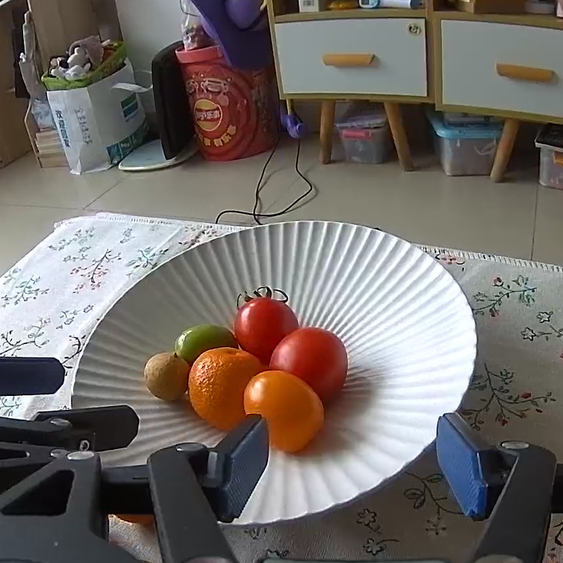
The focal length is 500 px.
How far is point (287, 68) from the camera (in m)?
1.08
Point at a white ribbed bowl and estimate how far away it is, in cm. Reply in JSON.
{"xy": [398, 311], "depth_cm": 27.3}
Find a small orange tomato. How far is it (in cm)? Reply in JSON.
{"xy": [291, 410], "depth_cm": 20.6}
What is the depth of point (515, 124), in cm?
102.6
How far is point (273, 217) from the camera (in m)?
1.09
